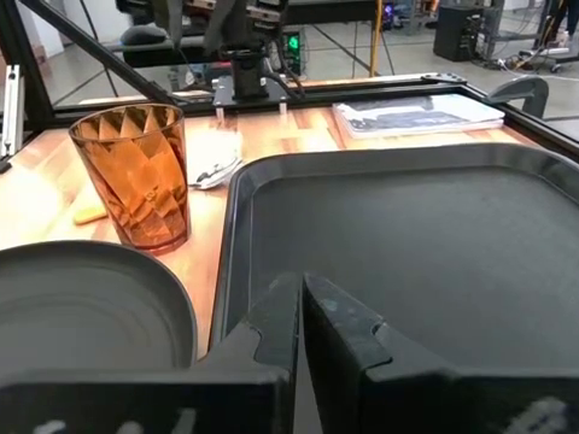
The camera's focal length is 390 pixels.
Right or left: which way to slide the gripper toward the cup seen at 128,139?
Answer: left
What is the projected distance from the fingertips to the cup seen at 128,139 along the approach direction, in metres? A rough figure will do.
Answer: 0.19
